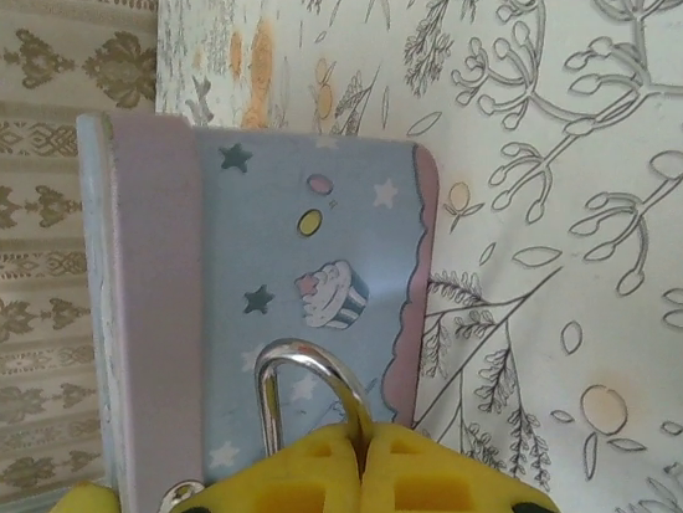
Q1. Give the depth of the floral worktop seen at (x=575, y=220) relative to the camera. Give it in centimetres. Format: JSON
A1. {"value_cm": 8.8}

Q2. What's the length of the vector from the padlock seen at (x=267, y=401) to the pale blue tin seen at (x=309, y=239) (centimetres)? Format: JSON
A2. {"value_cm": 3.5}

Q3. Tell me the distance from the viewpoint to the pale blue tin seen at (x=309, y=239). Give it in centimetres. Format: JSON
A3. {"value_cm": 10.3}

